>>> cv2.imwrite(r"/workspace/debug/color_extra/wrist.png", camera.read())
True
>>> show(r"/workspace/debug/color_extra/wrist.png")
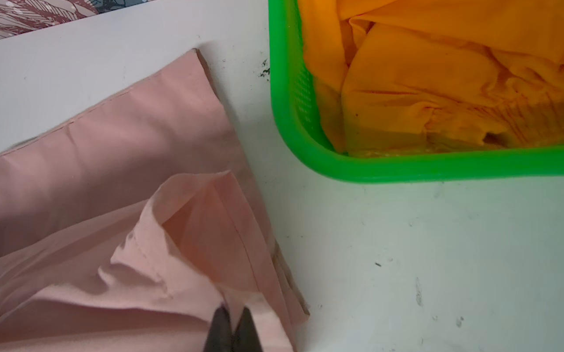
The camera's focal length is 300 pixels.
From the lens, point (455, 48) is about 11.1 inches away.
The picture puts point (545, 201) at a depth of 11.5 inches.
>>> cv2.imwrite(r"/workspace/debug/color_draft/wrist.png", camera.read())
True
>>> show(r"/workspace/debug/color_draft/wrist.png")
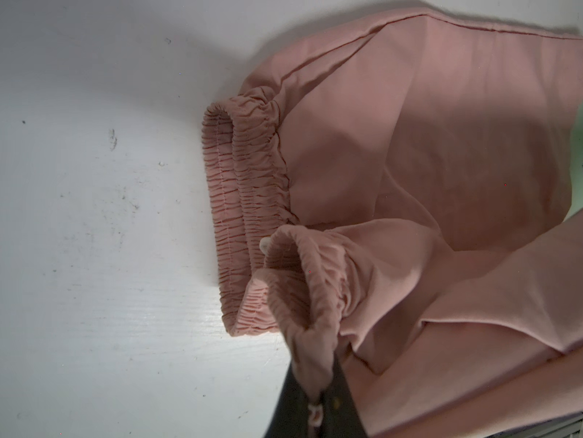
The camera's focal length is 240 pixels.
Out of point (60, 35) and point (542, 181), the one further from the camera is point (542, 181).
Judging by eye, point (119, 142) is 6.9 inches from the camera.
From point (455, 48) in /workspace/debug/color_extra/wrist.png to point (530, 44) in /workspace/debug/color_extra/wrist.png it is 1.9 inches.
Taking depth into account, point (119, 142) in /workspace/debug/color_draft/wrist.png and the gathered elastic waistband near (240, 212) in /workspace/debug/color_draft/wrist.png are 3.5 inches apart.
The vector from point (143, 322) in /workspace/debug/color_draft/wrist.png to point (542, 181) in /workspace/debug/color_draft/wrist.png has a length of 19.7 inches.
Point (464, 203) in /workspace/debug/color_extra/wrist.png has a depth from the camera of 11.7 inches.
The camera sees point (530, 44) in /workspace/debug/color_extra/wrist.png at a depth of 10.3 inches.
